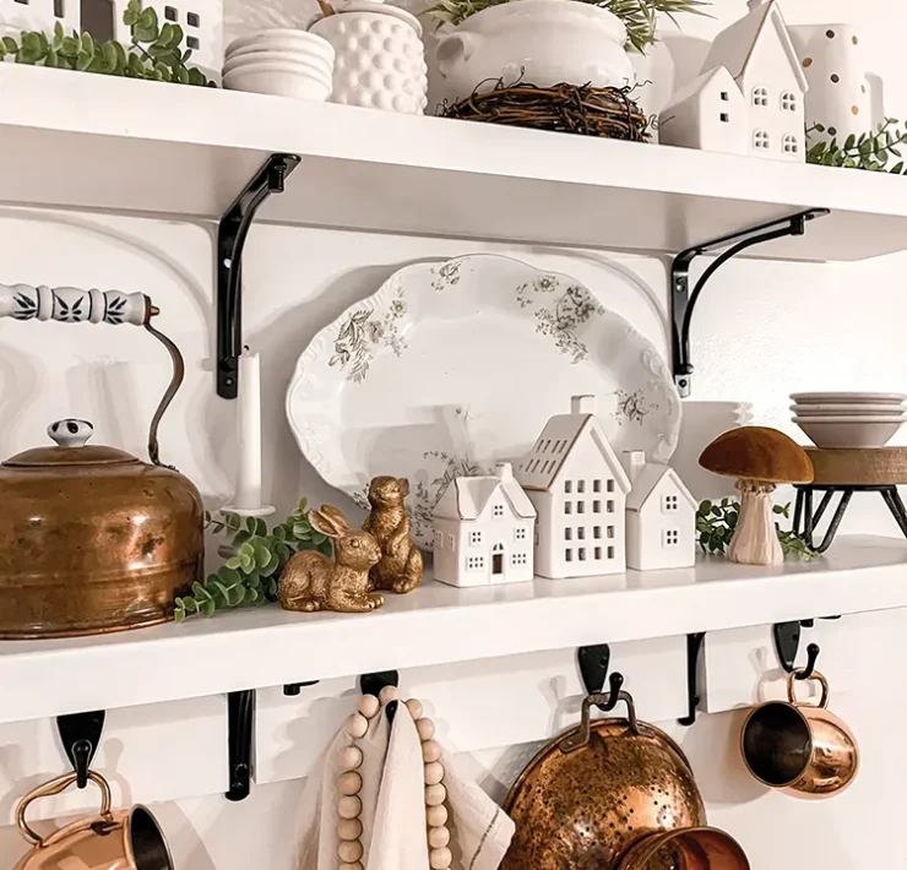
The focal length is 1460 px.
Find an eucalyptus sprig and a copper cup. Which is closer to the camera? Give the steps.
Eucalyptus sprig: pixel (250, 561), depth ≈ 107.9 cm
Copper cup: pixel (799, 745), depth ≈ 136.5 cm
Compare the depths: 107.9 < 136.5
Closer to the camera: eucalyptus sprig
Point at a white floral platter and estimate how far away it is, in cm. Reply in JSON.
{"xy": [471, 376], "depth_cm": 128.3}
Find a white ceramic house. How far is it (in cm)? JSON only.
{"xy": [576, 496], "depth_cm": 118.0}
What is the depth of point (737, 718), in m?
1.42
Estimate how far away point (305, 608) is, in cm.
107.6
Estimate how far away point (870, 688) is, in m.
1.48
